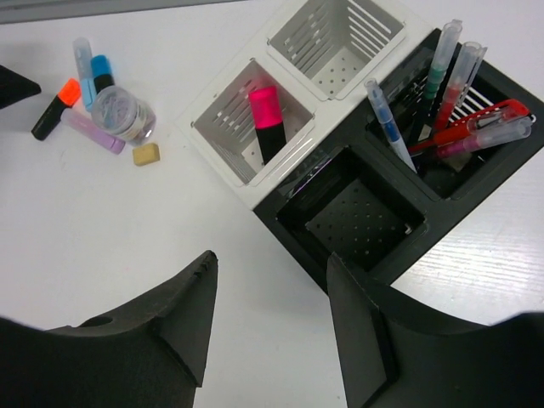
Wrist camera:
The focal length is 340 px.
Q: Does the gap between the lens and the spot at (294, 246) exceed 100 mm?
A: yes
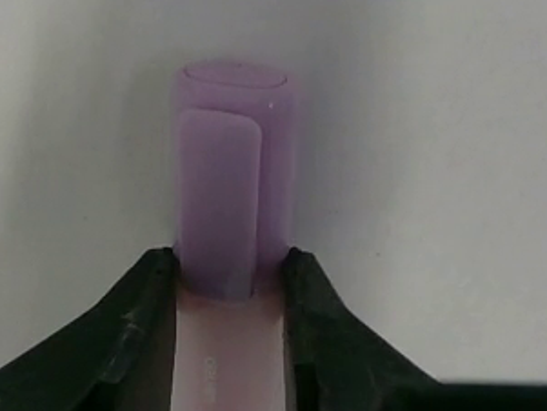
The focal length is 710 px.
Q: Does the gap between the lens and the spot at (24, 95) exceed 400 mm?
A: no
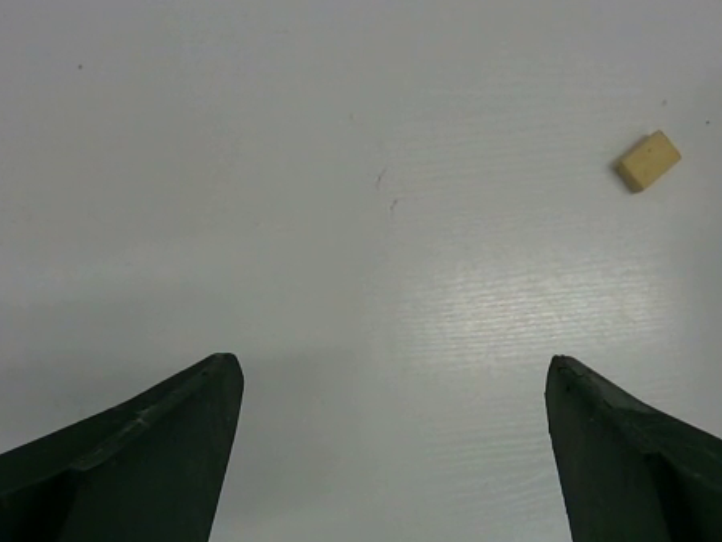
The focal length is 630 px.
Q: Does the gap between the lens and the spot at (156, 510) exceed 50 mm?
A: yes
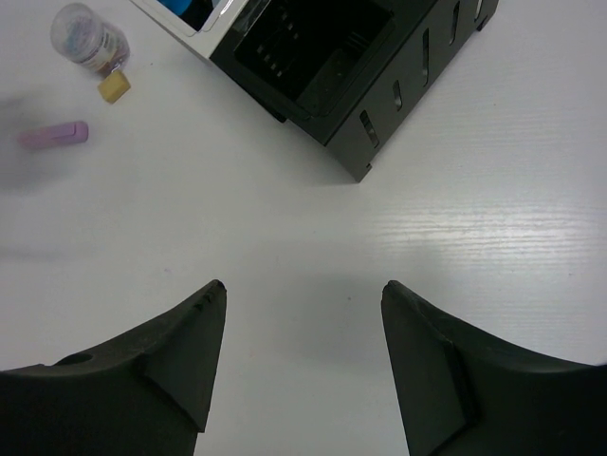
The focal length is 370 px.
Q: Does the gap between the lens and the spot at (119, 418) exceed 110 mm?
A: no
